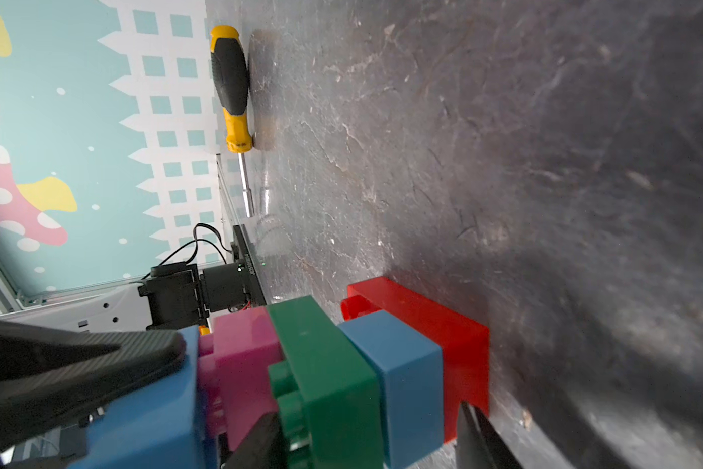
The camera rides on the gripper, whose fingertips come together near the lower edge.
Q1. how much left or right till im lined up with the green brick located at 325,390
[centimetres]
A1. For the green brick located at 325,390: 1.1 cm left.

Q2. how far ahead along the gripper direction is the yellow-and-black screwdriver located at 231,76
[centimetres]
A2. 28.5 cm ahead.

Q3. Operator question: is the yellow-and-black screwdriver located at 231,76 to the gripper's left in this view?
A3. Yes

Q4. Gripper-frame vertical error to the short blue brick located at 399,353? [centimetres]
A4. For the arm to point straight at the short blue brick located at 399,353, its up/down shift in the gripper frame is 2.1 cm up.

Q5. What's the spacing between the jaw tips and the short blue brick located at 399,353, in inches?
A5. 1.0 in.

